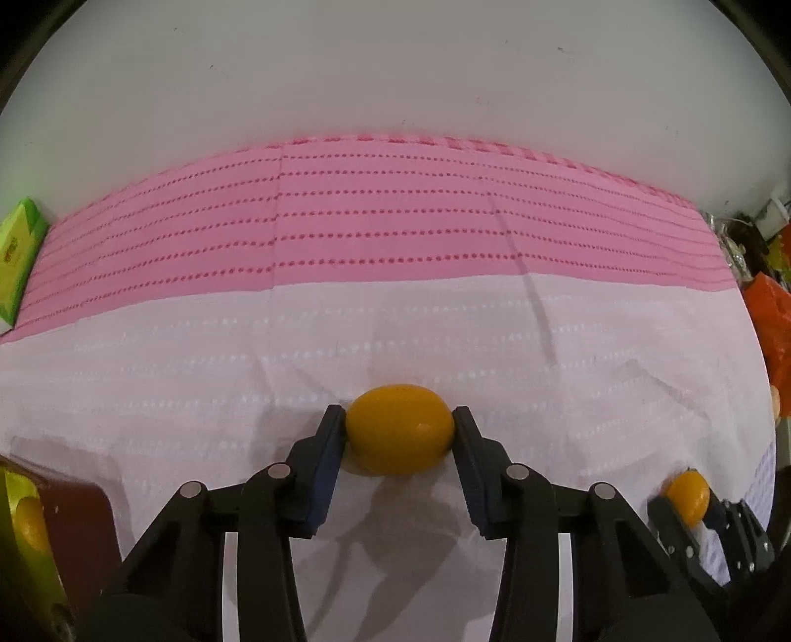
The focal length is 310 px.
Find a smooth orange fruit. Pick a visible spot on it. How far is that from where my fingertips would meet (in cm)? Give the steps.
Where the fingertips would meet: pixel (395, 414), depth: about 13.1 cm
Smooth orange fruit: pixel (399, 428), depth: about 9.5 cm
Forward = object depth - fingertip depth = 9.5 - 13.1 = -3.6 cm
Right of the fingertips: about 0.1 cm
Down from the fingertips: about -0.4 cm
Total distance = sqrt(forward^2 + right^2 + down^2) = sqrt((-3.6)^2 + 0.1^2 + (-0.4)^2) = 3.6 cm
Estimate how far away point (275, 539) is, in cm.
5.1
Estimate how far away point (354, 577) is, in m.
0.091
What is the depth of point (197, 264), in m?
0.142
